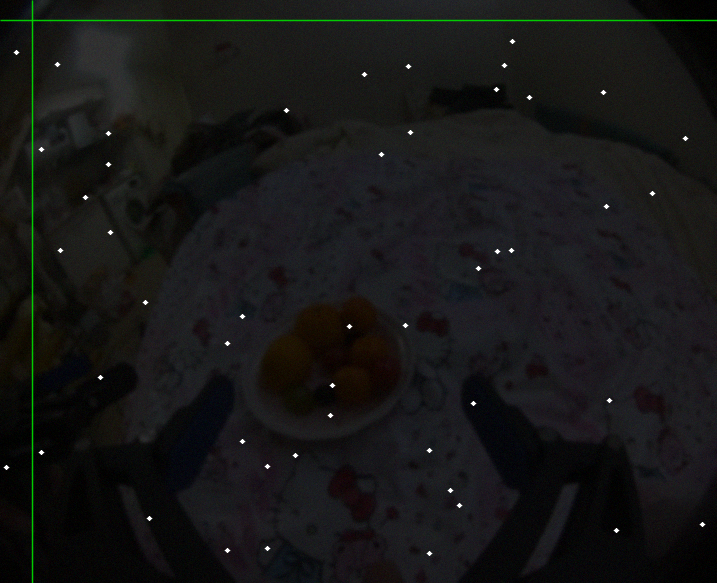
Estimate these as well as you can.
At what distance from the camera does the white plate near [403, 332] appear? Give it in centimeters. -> 31.0 cm
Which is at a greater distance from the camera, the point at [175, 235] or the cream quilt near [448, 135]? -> the cream quilt near [448, 135]
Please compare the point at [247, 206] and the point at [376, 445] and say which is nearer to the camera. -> the point at [376, 445]
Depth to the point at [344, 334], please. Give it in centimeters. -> 32.9 cm
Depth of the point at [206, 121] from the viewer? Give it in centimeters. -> 91.5 cm
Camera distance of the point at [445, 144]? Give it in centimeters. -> 91.8 cm
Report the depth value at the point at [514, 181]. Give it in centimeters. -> 53.9 cm
